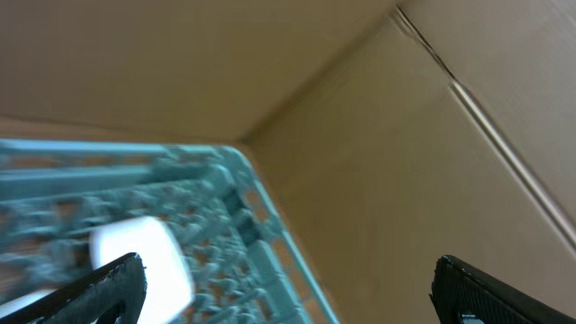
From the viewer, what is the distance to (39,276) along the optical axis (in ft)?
0.902

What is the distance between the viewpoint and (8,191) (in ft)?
0.920

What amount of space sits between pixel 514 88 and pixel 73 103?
26.03 inches

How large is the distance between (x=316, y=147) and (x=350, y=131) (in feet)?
0.276

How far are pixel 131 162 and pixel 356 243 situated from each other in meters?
0.463

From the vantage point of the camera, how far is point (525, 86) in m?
0.482

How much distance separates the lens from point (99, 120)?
17.54 inches

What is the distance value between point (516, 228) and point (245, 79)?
525mm

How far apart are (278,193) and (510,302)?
667 millimetres

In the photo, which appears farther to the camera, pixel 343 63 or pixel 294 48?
pixel 343 63

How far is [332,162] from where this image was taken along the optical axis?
2.164ft

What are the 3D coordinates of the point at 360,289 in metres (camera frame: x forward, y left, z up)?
(0.631, -0.150, -0.266)

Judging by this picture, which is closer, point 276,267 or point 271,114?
point 276,267

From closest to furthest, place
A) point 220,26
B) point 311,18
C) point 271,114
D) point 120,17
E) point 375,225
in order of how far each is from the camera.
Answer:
1. point 120,17
2. point 220,26
3. point 311,18
4. point 375,225
5. point 271,114

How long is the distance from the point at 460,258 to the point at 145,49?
604mm

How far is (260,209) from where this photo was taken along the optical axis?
0.482m

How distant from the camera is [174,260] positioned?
28.8 cm

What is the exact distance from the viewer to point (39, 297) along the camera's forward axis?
0.648 ft

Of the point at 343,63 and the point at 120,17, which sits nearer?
the point at 120,17

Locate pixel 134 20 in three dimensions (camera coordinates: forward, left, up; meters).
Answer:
(0.346, 0.178, 0.164)

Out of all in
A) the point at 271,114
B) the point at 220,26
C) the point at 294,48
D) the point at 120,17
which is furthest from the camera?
the point at 271,114

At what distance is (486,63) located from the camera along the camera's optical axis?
1.664 feet

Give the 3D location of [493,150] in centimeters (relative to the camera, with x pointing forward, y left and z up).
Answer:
(50.9, -34.7, 1.9)
